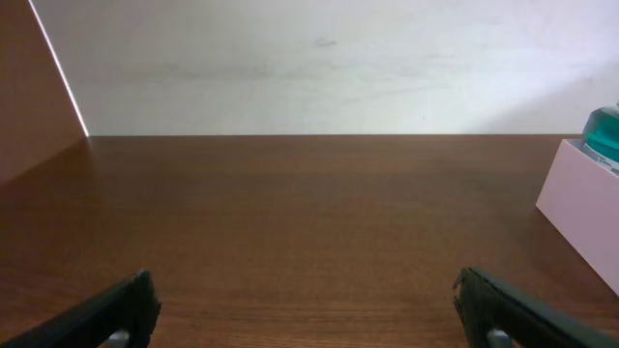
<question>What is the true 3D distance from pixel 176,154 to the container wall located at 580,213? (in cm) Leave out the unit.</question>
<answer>59.4</answer>
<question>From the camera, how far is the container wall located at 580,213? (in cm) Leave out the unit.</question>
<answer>32.2</answer>
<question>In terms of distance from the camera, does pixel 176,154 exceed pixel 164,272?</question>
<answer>yep</answer>
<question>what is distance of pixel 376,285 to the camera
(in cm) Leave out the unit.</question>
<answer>30.0</answer>
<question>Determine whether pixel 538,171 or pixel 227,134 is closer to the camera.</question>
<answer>pixel 538,171</answer>
